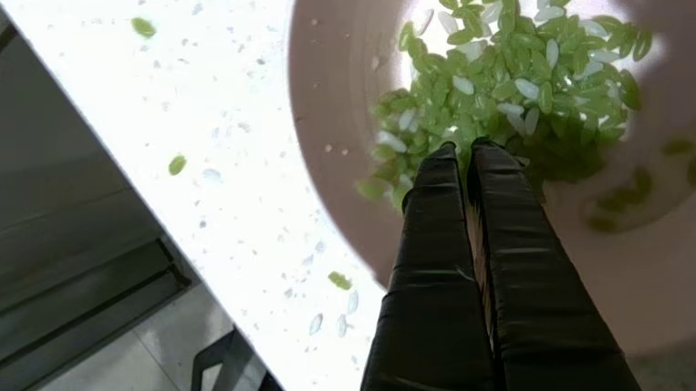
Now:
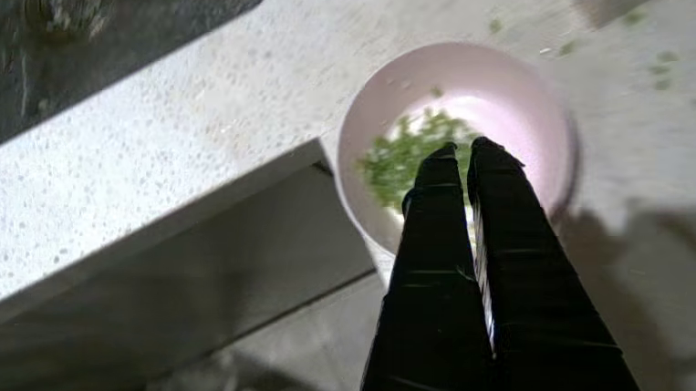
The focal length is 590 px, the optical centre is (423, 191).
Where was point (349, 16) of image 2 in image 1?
out of view
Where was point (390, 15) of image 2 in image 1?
out of view
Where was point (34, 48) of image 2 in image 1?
out of view
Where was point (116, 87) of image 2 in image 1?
out of view
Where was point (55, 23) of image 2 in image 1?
out of view
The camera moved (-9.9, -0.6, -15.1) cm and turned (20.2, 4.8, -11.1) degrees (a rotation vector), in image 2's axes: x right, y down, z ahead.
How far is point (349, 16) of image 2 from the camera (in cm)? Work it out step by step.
Match in image 1: out of view, so can't triangulate
Depth by eye ≈ 36.5 cm
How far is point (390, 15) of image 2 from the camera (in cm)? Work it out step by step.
Match in image 1: out of view, so can't triangulate
Depth by eye ≈ 36.1 cm
